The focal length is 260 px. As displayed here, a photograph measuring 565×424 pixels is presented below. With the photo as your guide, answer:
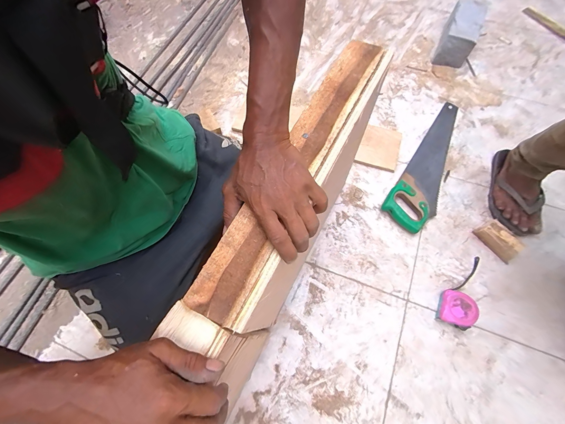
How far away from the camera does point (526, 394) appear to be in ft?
1.885

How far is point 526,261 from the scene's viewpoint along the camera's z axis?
67.8cm

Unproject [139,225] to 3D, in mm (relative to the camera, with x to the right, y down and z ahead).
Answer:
(-235, 22, 428)

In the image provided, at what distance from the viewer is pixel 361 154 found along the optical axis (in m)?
0.802

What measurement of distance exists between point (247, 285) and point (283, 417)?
0.464 m

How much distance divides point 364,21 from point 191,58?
736 millimetres

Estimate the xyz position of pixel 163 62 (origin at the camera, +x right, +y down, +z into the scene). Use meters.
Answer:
(-0.470, -0.591, 1.031)

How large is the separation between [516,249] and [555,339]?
0.707 ft

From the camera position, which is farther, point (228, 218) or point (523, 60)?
point (523, 60)

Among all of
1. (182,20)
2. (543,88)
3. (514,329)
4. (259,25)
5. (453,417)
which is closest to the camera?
(259,25)

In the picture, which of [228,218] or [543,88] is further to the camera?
[543,88]

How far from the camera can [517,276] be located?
0.662 metres

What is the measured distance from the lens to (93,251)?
40.4cm

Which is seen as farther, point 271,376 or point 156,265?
point 271,376

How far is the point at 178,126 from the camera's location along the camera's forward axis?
0.495 metres

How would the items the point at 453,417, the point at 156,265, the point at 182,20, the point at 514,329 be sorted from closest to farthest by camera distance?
the point at 156,265 < the point at 453,417 < the point at 514,329 < the point at 182,20

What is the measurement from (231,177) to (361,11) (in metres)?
1.252

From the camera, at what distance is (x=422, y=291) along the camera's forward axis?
26.22 inches

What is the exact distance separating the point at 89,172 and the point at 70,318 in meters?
0.564

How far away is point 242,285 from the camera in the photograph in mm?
275

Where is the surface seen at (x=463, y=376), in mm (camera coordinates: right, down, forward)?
(408, 371, 589)

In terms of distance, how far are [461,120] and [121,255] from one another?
1.046 meters

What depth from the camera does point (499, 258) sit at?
675 millimetres
